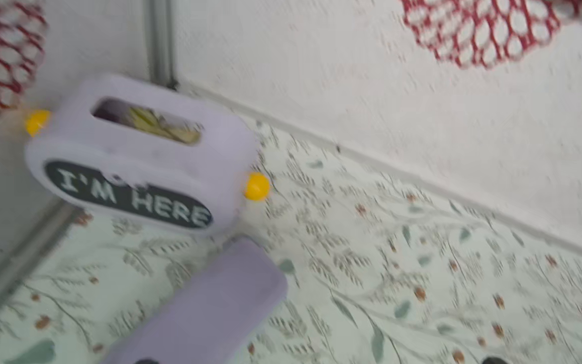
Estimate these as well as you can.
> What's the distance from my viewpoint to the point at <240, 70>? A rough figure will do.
497mm
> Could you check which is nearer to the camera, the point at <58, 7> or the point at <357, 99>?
the point at <58, 7>
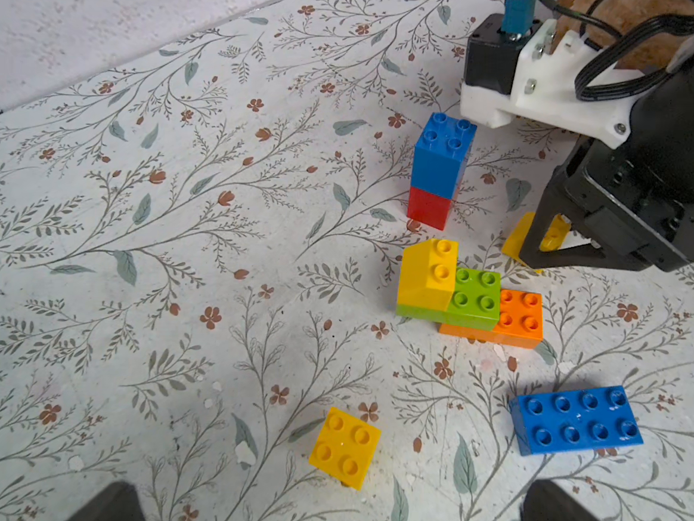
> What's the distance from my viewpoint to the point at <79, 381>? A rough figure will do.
287mm
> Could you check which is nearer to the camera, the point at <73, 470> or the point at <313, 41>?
the point at <73, 470>
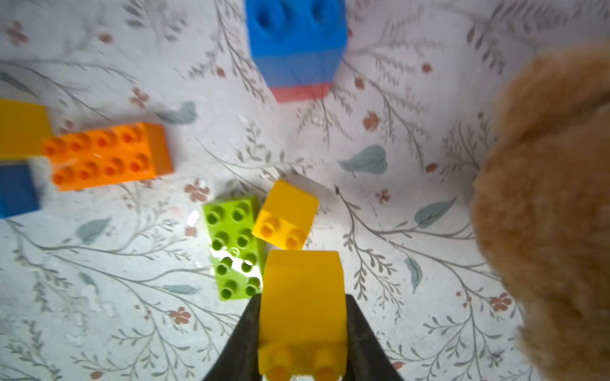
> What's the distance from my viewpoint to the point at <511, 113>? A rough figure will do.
103mm
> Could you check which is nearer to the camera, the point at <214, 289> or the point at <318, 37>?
the point at <318, 37>
